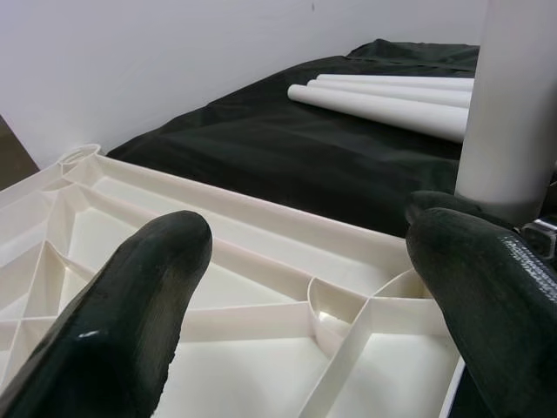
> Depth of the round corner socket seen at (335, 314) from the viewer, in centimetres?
21.4 cm
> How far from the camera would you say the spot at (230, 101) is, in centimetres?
57.1 cm
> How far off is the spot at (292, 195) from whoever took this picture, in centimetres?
34.0 cm
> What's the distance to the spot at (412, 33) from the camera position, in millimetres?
838 mm
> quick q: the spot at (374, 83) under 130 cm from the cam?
yes
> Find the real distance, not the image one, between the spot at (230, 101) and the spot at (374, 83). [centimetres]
22.9 cm
